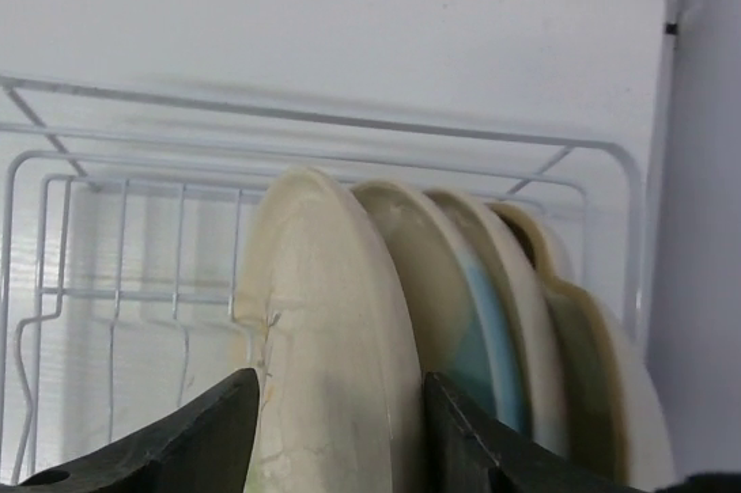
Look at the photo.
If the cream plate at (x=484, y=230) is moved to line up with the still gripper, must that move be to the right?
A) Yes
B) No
B)
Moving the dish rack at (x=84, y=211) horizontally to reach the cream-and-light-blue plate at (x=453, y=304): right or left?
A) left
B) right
B)
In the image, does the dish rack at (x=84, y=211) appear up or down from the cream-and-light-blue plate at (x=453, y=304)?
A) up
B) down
A)
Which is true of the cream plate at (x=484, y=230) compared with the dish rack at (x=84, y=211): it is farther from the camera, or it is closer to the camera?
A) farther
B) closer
B)
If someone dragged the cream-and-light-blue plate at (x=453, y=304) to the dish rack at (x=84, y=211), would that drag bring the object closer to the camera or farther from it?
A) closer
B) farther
B)
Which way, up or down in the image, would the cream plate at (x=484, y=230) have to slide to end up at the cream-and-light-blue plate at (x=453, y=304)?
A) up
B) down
B)
